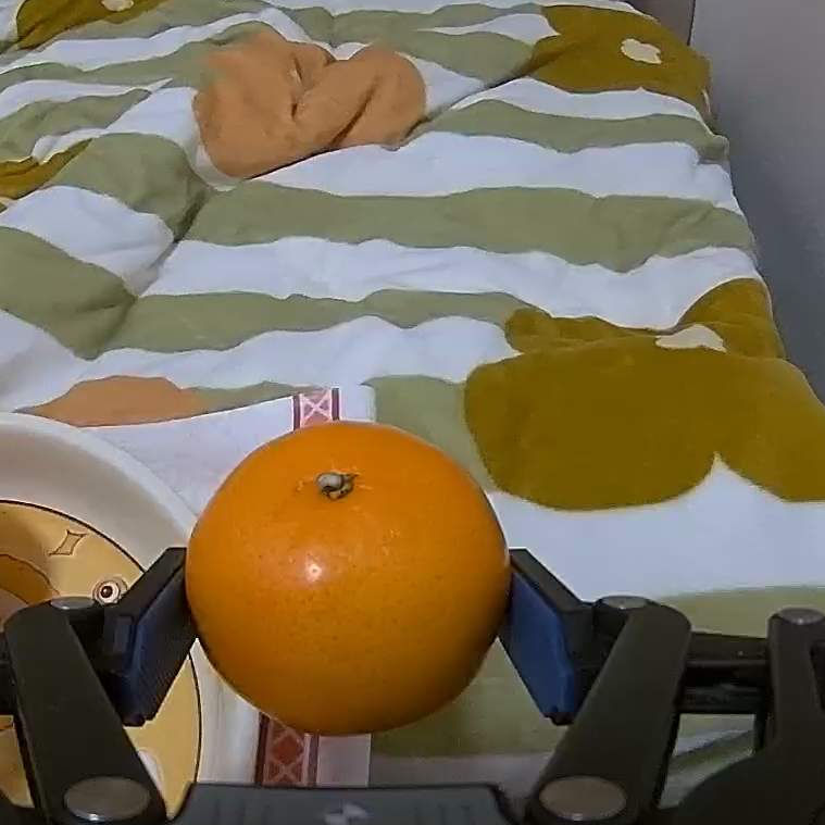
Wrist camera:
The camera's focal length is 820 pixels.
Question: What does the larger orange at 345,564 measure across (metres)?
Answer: 0.049 metres

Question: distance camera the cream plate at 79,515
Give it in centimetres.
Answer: 25.4 centimetres

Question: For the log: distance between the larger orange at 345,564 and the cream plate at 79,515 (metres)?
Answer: 0.167 metres

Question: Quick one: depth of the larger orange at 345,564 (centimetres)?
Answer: 11.3 centimetres

